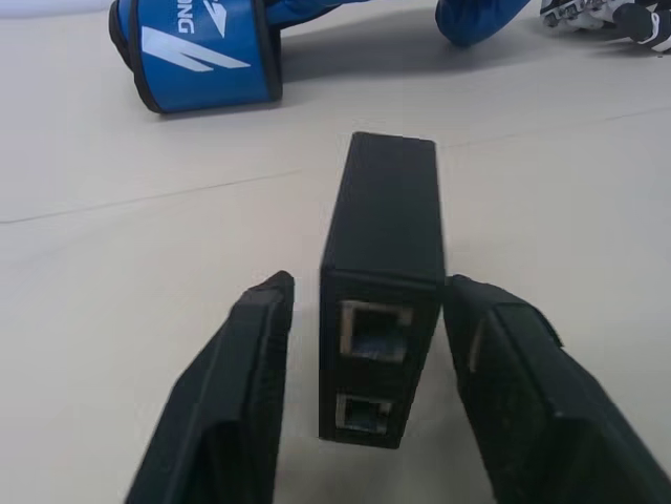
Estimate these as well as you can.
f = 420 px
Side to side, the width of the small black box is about 2.1 cm.
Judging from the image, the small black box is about 7.8 cm long.
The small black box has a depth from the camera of 8.0 cm.
